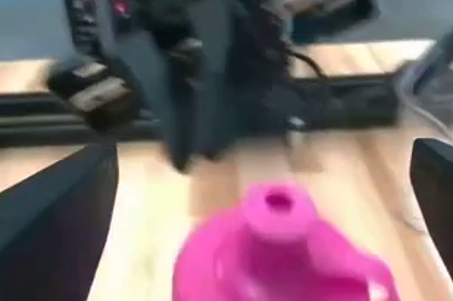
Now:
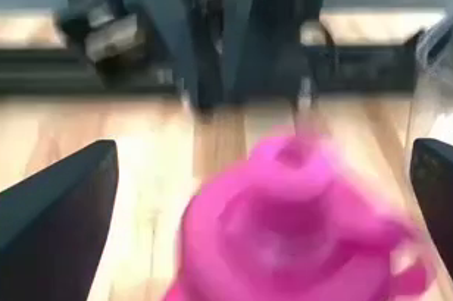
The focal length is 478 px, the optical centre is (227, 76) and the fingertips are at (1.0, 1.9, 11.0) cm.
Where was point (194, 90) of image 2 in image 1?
[174, 140]
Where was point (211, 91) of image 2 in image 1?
[191, 141]
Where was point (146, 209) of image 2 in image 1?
[140, 256]
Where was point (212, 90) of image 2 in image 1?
[192, 139]
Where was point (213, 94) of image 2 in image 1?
[192, 145]
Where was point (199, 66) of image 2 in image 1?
[178, 117]
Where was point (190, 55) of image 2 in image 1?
[169, 106]
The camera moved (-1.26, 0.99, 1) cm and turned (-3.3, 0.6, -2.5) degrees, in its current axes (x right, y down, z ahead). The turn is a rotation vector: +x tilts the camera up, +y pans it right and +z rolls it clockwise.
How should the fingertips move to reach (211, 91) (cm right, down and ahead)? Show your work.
In image 1: (191, 141)
Lens distortion: small
With the camera's turn undone = (191, 141) rotated by (3.3, -0.6, 2.5) degrees = (184, 111)
Shift in x = 184 − 211 = -27 px
Pixels from centre = 184 − 227 = -43 px
Depth = (focal length × move right − pixels from centre × move ahead) ÷ shift = (478 × (-1.26) − (-43) × 1) ÷ (-27) = (-602.28 − (-43)) ÷ (-27) = -559.28 ÷ (-27) = 20.7 cm
Right of the camera = (x − centre x) × depth ÷ focal length = (211 − 227) × 20.7 ÷ 478 = -0.7 cm
Down from the camera = (y − centre y) × depth ÷ focal length = (91 − 76) × 20.7 ÷ 478 = 0.6 cm
Offset = (right, down, depth) − fingertips = (-0.7, 0.6, 20.7) − (1.0, 1.9, 11.0) = (-1.7, -1.3, 9.7) cm
Would closing now pinch that exact spot? no
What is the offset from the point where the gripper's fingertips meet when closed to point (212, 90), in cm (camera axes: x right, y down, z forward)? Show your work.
In image 1: (192, 139)
Lens distortion: small
With the camera's turn undone = (192, 139) rotated by (3.3, -0.6, 2.5) degrees = (185, 110)
Shift in x = 185 − 212 = -27 px
Pixels from centre = 185 − 227 = -42 px
Depth = (focal length × move right − pixels from centre × move ahead) ÷ shift = (478 × (-1.26) − (-42) × 1) ÷ (-27) = (-602.28 − (-42)) ÷ (-27) = -560.28 ÷ (-27) = 20.8 cm
Right of the camera = (x − centre x) × depth ÷ focal length = (212 − 227) × 20.8 ÷ 478 = -0.7 cm
Down from the camera = (y − centre y) × depth ÷ focal length = (90 − 76) × 20.8 ÷ 478 = 0.6 cm
Offset = (right, down, depth) − fingertips = (-0.7, 0.6, 20.8) − (1.0, 1.9, 11.0) = (-1.7, -1.3, 9.8) cm
Would closing now pinch that exact spot? no
